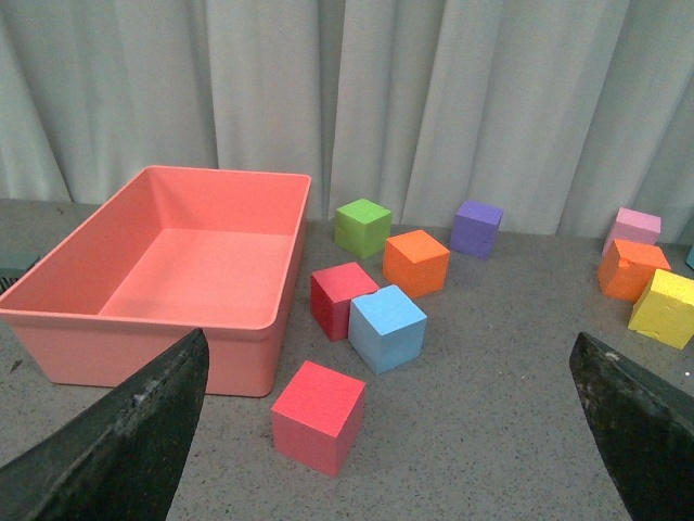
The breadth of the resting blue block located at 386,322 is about 8 cm.
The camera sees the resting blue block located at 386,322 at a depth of 43 cm.
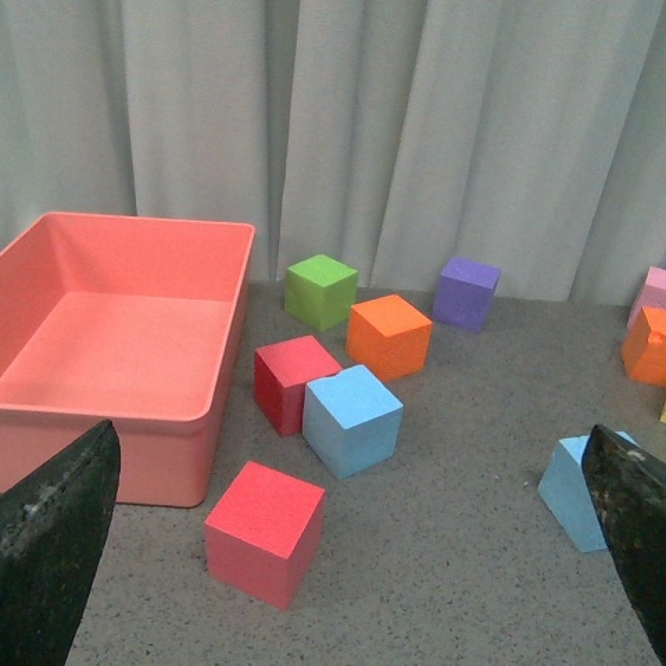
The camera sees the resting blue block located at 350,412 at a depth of 43 cm.
